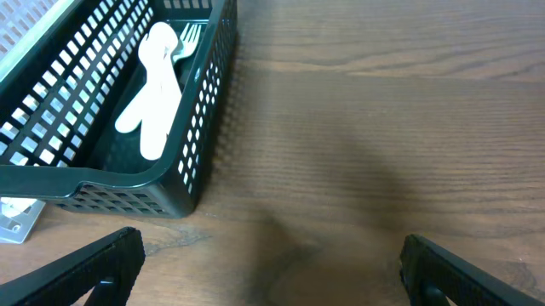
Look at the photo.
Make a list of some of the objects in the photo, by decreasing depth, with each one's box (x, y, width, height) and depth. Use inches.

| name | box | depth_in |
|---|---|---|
| white plastic fork | [172, 23, 30, 42] | 13.0 |
| white plastic spoon | [115, 22, 66, 111] | 11.9 |
| white plastic spoon | [141, 22, 40, 139] | 10.5 |
| dark green plastic basket | [0, 0, 237, 218] | 8.3 |

